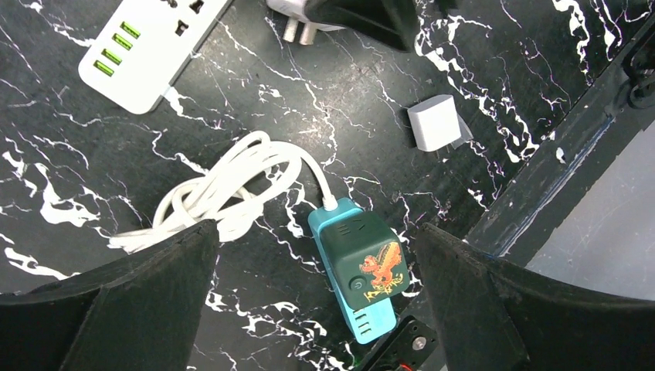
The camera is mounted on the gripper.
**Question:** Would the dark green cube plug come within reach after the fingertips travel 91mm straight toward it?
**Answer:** no

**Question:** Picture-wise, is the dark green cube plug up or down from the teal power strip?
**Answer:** up

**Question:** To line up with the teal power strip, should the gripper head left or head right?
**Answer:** right

